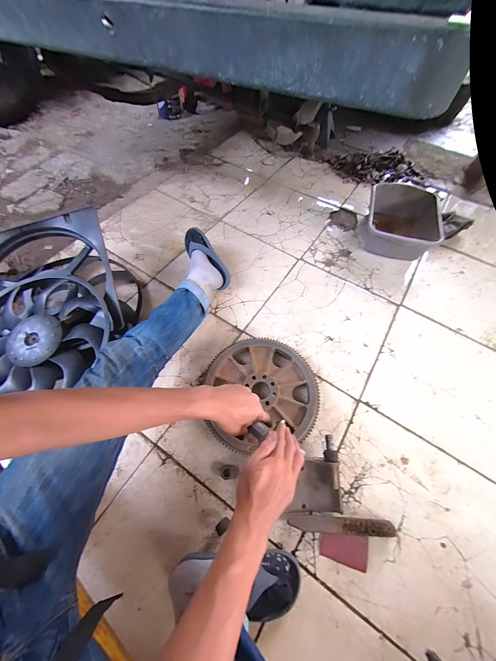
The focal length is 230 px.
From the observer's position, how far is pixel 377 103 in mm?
422

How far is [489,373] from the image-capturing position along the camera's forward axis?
27.77 inches

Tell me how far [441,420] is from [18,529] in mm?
908

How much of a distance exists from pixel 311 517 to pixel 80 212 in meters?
1.053

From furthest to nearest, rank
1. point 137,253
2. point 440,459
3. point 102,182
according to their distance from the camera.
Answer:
point 102,182, point 137,253, point 440,459

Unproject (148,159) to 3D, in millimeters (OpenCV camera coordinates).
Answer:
(-504, -864, 1167)

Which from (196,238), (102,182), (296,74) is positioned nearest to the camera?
(296,74)

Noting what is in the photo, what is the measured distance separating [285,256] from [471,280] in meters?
0.702

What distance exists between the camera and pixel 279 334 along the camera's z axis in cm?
77.5

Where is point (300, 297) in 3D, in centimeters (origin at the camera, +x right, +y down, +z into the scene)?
(19.1, -11.9, 84.6)

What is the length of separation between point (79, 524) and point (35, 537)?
50 mm

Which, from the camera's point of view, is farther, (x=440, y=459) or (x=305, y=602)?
(x=440, y=459)

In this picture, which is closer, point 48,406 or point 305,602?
point 48,406

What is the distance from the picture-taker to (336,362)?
0.723 meters

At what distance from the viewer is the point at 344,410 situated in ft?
2.164

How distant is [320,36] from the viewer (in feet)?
1.259

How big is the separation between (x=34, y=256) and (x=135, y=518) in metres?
0.976

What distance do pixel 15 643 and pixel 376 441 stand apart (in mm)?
697

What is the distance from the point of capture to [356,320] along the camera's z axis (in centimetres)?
79.9

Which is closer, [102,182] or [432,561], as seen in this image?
[432,561]

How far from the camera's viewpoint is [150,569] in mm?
494

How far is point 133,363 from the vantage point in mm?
494

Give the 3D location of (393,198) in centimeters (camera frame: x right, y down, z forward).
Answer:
(61.5, -55.9, 97.4)
